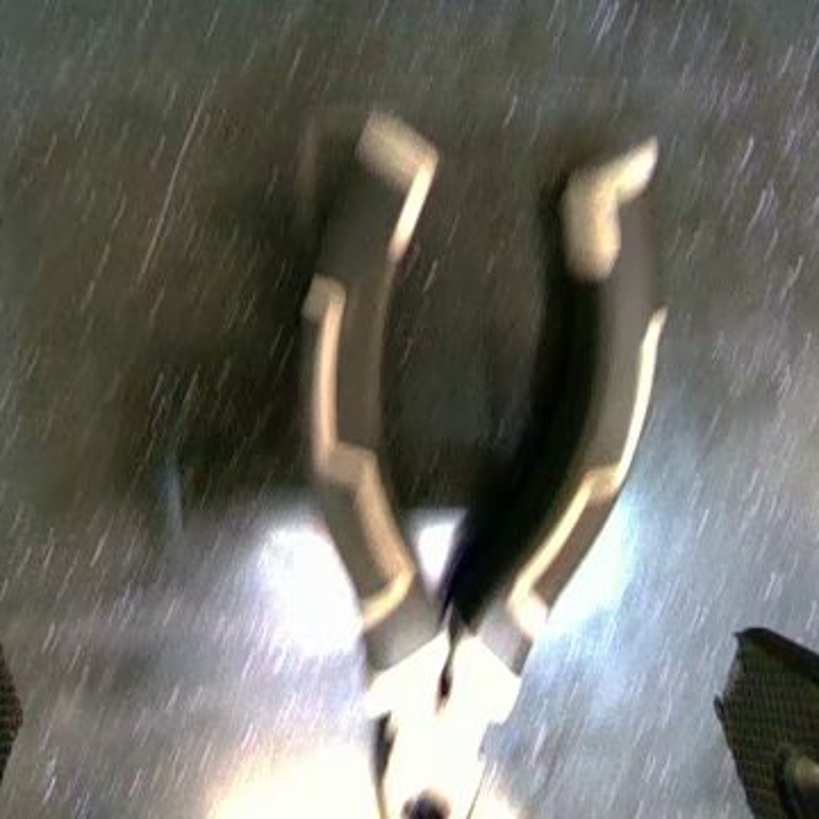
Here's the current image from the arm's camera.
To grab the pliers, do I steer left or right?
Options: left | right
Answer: right
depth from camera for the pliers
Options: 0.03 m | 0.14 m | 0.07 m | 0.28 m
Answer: 0.14 m
